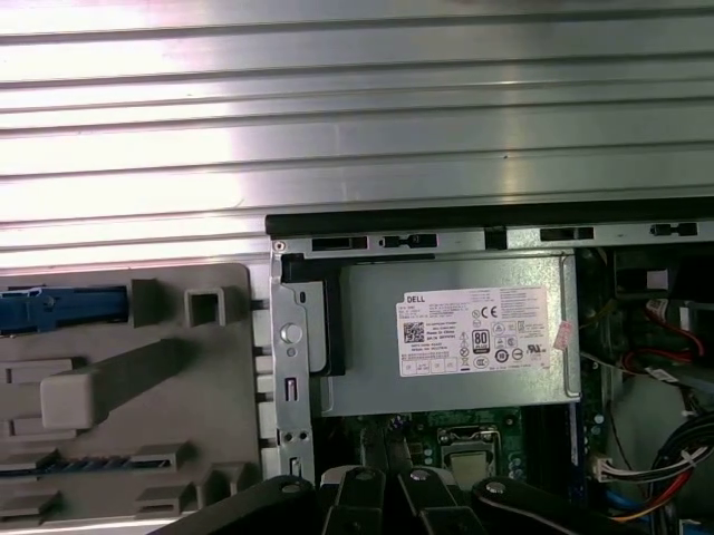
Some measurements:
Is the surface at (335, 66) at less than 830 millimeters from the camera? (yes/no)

Yes.

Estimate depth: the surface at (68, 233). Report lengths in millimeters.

The surface at (68, 233) sits about 375 millimeters away.

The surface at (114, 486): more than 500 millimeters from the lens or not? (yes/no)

No.

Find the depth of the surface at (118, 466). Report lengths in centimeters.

34.6 centimeters, roughly.

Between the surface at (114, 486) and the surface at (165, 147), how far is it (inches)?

Best guess: 11.4 inches.

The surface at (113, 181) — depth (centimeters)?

Approximately 37.6 centimeters.

